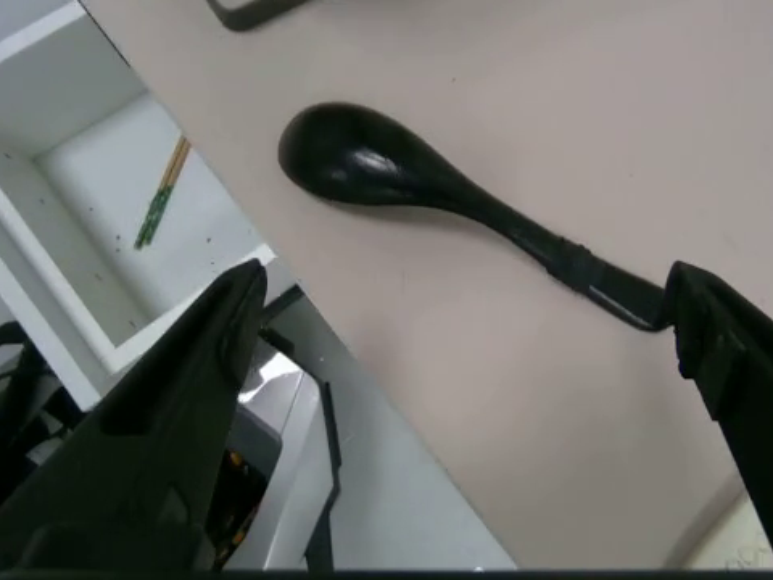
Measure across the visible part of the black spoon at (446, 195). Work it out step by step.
True span ≈ 13.1 cm
Edge pixels: (286, 129), (609, 262)
Span in the image = √((609 - 286)² + (262 - 129)²) = 349 px
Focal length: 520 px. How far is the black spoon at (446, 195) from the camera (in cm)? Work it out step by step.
Depth = focal length × true span / span in the image = 520 × 13.1 / 349 = 19.5 cm
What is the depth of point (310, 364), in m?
0.790
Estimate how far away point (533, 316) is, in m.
0.203
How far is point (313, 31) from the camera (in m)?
0.212
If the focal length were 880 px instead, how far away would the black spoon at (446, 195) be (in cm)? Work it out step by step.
Depth = focal length × true span / span in the image = 880 × 13.1 / 349 = 33.0 cm
